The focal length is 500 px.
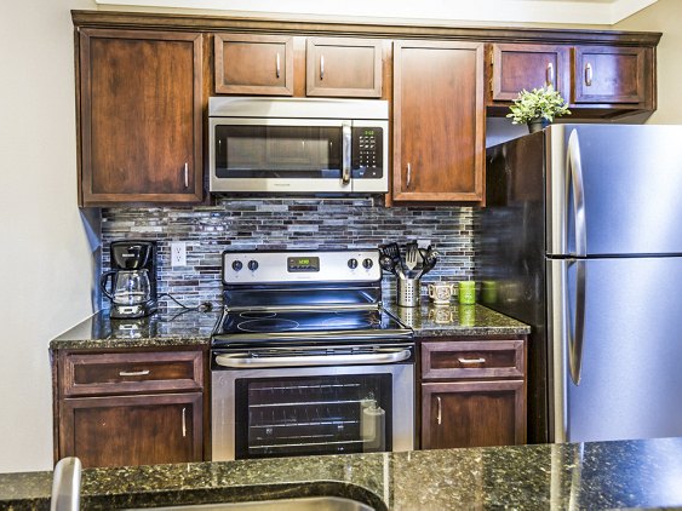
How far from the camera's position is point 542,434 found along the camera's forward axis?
2.04m

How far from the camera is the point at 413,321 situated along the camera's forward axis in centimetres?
222

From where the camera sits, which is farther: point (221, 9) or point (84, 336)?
point (221, 9)

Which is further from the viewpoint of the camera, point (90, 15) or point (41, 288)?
point (90, 15)

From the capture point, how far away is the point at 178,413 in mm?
1971

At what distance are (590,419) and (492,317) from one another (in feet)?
1.87

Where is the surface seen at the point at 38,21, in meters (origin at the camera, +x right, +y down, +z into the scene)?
(-1.09, -0.84, 1.81)

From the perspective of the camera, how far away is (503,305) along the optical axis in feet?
7.87

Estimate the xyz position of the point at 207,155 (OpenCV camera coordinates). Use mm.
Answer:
(-614, -461, 2311)

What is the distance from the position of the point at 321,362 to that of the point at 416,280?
2.71 feet

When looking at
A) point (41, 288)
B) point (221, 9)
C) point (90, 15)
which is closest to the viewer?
point (41, 288)

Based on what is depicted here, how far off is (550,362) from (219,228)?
66.8 inches

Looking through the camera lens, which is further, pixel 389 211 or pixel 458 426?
pixel 389 211

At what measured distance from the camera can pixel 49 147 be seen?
1.92m

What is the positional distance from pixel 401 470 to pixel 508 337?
144 centimetres

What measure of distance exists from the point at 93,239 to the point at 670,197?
8.36ft

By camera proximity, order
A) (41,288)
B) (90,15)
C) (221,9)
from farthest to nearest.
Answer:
(221,9)
(90,15)
(41,288)

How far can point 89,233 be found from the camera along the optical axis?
238 centimetres

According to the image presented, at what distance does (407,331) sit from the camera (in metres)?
2.04

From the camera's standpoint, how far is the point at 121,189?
89.5 inches

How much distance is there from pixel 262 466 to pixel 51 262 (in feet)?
4.93

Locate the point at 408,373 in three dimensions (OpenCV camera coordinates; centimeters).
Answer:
(27, 48, 203)

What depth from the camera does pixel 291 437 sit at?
2005 mm
